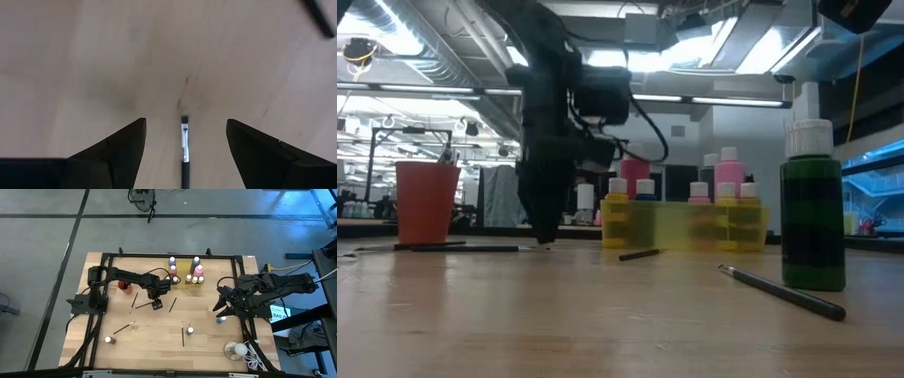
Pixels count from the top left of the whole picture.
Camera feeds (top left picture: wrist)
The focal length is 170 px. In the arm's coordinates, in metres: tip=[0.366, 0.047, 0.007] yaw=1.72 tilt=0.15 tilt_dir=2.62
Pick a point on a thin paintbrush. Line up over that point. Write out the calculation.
Thin paintbrush: at (184, 152)
Spot straight below the gripper: (182, 118)
Offset right in the picture ≈ 0.002 m
Offset up in the picture ≈ -0.027 m
Picture right, in the arm's axes = (cos(yaw), sin(yaw)) = (cos(1.72), sin(1.72)) = (-0.149, 0.989)
Picture up, in the arm's axes = (-sin(yaw), cos(yaw)) = (-0.989, -0.149)
Move = offset right × picture right + offset up × picture up = 0.002 × (-0.149, 0.989) + (-0.027) × (-0.989, -0.149) = (0.026, 0.006) m
New position = tip + move = (0.366, 0.047) + (0.026, 0.006) = (0.392, 0.053) m
Length of the move = √(0.026² + 0.006²) = 0.027 m
Lined up to begin with (within 0.02 m)? 0.027 ≥ 0.02, so no
